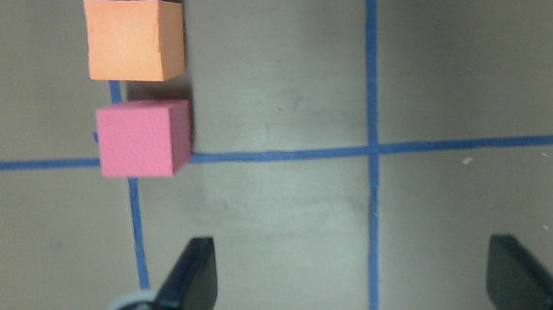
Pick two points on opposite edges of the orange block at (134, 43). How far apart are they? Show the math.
Actual size ≈ 6.1 cm
Edges: (134, 1), (134, 80)
Apparent size = 80 - 1 = 79 px
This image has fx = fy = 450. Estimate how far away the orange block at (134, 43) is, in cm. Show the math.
Depth = focal length · actual size / apparent size = 450 · 6.1 / 79 = 34.7 cm
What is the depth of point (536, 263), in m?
0.121
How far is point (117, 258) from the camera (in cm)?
44.7
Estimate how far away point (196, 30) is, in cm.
38.5
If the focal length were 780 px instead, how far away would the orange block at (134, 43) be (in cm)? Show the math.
Depth = focal length · actual size / apparent size = 780 · 6.1 / 79 = 60.2 cm
